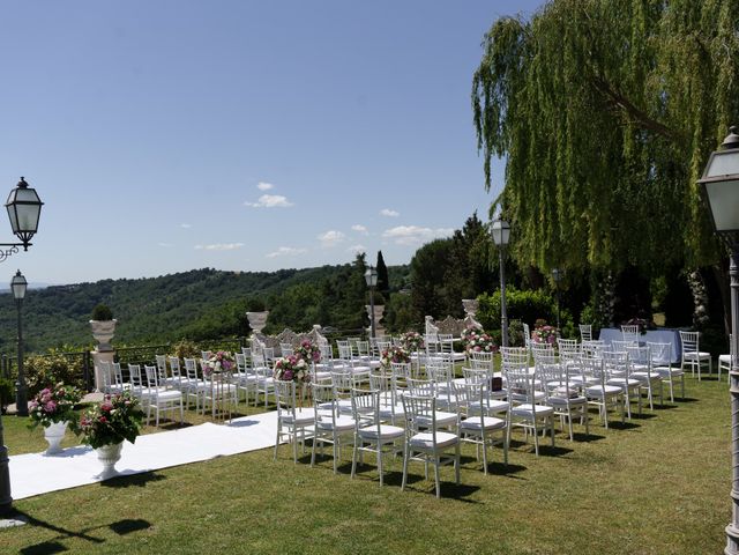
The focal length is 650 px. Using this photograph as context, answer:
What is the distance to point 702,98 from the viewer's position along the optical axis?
1170 centimetres

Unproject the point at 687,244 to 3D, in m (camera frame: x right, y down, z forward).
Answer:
(6.45, -0.67, 13.13)

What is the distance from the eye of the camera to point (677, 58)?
39.1 ft

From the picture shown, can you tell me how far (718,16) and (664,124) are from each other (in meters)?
2.17

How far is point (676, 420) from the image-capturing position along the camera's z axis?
9500mm

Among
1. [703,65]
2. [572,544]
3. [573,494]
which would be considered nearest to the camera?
[572,544]

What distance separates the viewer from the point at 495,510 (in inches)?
232

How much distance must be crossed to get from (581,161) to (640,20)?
10.3 feet

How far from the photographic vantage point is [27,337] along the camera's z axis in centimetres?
3522

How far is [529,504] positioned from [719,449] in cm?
313

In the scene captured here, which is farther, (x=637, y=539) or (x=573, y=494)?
(x=573, y=494)

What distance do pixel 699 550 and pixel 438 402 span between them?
4424 mm

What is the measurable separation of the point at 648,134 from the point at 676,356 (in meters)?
5.03

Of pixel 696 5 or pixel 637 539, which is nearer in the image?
pixel 637 539

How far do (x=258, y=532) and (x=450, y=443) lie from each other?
2193 millimetres

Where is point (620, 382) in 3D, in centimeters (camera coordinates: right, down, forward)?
(387, 161, 997)

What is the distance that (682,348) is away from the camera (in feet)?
42.1

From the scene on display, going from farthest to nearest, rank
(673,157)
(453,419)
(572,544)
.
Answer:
1. (673,157)
2. (453,419)
3. (572,544)

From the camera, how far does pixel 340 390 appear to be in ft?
44.3

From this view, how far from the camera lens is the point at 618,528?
5316 mm

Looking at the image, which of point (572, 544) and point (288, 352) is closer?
point (572, 544)

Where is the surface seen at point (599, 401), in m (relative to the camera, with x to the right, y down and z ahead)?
(3.59, 1.94, 10.09)

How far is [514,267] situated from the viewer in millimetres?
26156
